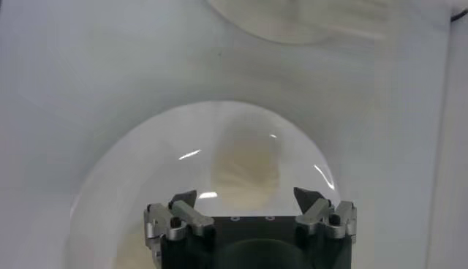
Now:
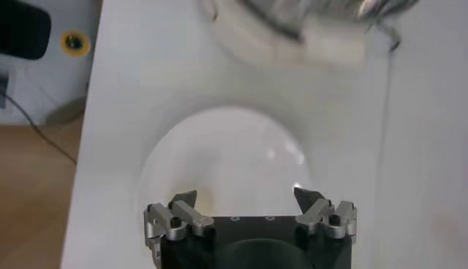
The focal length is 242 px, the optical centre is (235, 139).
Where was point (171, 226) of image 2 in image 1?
on the gripper
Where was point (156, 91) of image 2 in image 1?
[105, 76]
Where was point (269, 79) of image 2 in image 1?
[281, 60]
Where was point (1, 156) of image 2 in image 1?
out of view
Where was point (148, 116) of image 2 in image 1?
[92, 115]
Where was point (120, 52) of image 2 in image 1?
[44, 14]
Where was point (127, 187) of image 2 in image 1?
[57, 227]
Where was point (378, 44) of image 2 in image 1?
[435, 13]
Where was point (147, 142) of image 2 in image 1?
[90, 155]
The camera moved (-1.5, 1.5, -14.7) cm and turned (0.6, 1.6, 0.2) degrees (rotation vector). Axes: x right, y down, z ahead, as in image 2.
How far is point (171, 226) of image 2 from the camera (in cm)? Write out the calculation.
Match in image 1: it moves with the camera, so can't triangulate
Estimated depth ≈ 14.5 cm
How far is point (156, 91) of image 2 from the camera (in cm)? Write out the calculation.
Match in image 1: (105, 76)
Lens distortion: small
Without the rotation = (105, 76) rotated by (-0.6, -1.6, -0.2) degrees = (96, 78)
Disparity in x = 96 − 156 = -60 px
Pixels from centre = 96 − 235 = -139 px
Depth = (focal length × move right − pixels from centre × move ahead) / disparity = (242 × (-1.5) − (-139) × (-14.7)) / (-60) = (-363 − 2043.3) / (-60) = -2406.3 / (-60) = 40.1 cm
